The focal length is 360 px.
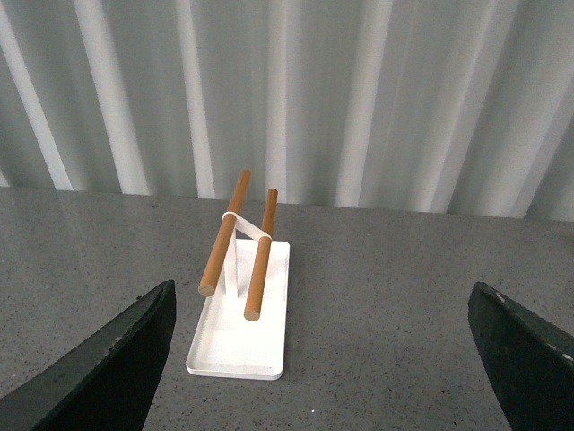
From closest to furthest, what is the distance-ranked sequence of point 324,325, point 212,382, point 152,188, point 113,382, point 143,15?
point 113,382 → point 212,382 → point 324,325 → point 143,15 → point 152,188

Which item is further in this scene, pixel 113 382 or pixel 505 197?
pixel 505 197

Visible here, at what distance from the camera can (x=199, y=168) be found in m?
0.690

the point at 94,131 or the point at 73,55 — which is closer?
the point at 73,55

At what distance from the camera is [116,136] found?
650mm

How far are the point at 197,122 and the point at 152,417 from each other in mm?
468

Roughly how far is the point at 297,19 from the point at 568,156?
0.552 metres

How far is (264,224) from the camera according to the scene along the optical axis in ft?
1.441

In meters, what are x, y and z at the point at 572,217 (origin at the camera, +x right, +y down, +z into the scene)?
(0.578, -0.006, 0.717)

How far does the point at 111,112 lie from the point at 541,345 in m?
0.693

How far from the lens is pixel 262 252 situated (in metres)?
0.393

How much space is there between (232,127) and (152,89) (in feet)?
0.501

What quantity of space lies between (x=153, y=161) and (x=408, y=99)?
1.596 ft

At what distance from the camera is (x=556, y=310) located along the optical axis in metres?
0.489

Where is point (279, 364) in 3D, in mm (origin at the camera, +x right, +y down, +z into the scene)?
(-8, 159, 395)

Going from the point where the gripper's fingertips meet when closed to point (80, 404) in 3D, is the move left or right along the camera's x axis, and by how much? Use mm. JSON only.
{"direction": "left", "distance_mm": 44}

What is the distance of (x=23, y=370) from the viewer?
37.7cm

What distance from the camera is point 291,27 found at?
0.541m

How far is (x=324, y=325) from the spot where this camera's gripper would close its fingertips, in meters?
0.365

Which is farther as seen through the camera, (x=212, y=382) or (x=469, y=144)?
(x=469, y=144)

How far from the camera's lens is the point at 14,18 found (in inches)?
21.56

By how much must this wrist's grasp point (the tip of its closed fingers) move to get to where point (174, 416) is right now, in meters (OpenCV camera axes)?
(-0.117, 0.167, 0.240)

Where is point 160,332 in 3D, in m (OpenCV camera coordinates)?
(-0.031, 0.028, 0.088)

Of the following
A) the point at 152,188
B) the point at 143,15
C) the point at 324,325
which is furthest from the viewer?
the point at 152,188

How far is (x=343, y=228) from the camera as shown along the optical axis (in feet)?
2.125

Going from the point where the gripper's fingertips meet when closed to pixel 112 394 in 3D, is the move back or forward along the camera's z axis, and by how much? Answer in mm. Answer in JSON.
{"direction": "back", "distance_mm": 32}

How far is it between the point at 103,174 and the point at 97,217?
0.129 m
